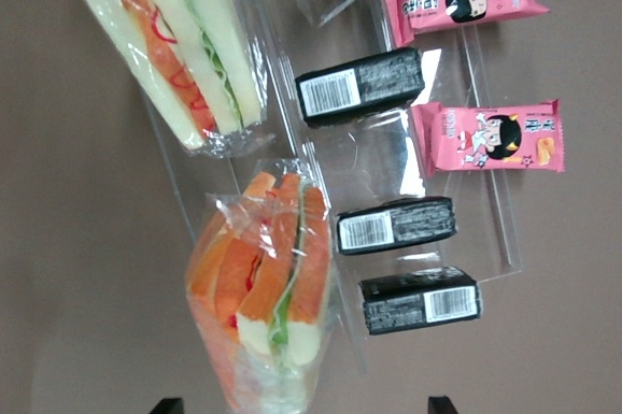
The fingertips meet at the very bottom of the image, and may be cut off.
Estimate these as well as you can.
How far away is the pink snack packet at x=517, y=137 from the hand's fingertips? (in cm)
26.5 cm, roughly.
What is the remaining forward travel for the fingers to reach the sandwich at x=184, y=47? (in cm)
Estimated 4.8 cm.
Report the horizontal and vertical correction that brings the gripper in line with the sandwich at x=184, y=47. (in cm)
Slide 5.8 cm left and 14.3 cm up.
